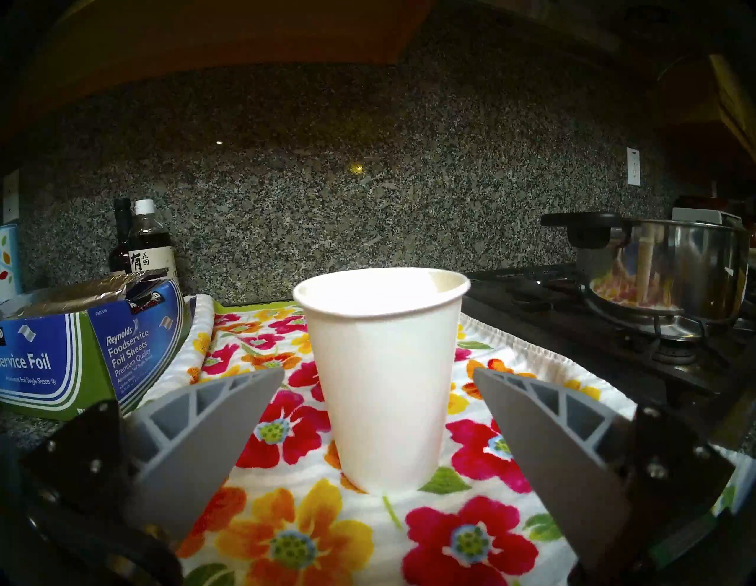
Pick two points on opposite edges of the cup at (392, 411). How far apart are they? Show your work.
Actual size ≈ 12.1 cm
Edge pixels: (379, 268), (400, 490)
Size in pixels = √((400 - 379)² + (490 - 268)²) = 223 px
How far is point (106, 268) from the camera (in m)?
0.47
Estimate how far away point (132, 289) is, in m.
0.24
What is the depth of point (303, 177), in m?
0.53
